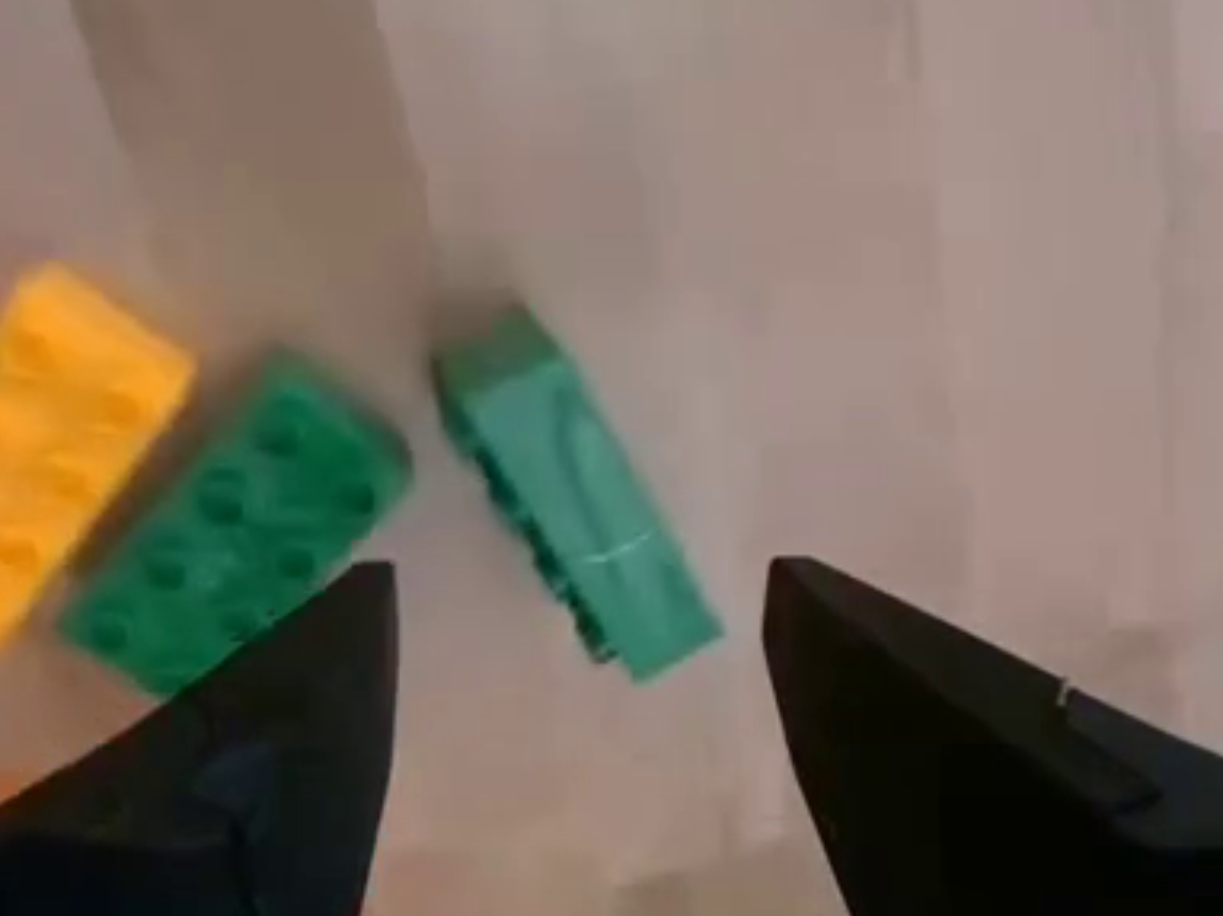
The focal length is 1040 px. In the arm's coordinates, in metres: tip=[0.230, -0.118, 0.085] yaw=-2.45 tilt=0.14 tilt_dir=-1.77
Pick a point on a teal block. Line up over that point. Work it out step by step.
Teal block: at (573, 493)
Spot straight below the gripper: (501, 461)
Gap right in the image ≈ 0.013 m
Gap up in the image ≈ -0.005 m
Image right, in the arm's axes = (cos(yaw), sin(yaw)) = (cos(-2.45), sin(-2.45)) = (-0.770, -0.638)
Image up, in the arm's axes = (-sin(yaw), cos(yaw)) = (0.638, -0.770)
Move = gap right * image right + gap up * image up = 0.013 * (-0.770, -0.638) + (-0.005) * (0.638, -0.770) = (-0.013, -0.004) m
Goal = tip + move = (0.230, -0.118) + (-0.013, -0.004) = (0.217, -0.122) m
Length of the move = sqrt((-0.013)^2 + (-0.004)^2) = 0.014 m
Already lined up (within 0.02 m)? 0.014 < 0.02, so yes
